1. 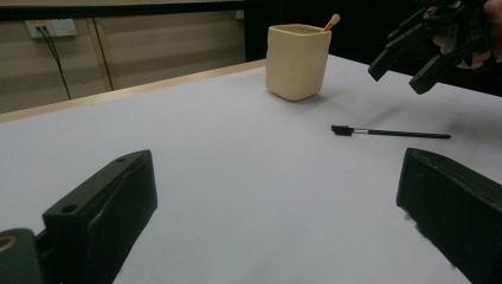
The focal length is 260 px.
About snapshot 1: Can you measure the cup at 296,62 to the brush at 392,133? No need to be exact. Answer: ~0.17 meters
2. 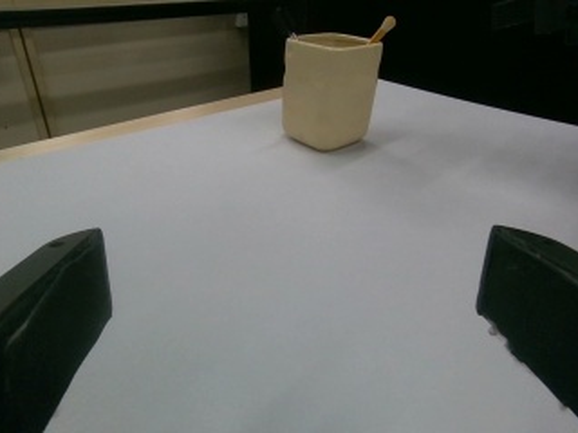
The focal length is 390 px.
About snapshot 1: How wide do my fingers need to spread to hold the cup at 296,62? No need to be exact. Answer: ~0.10 meters
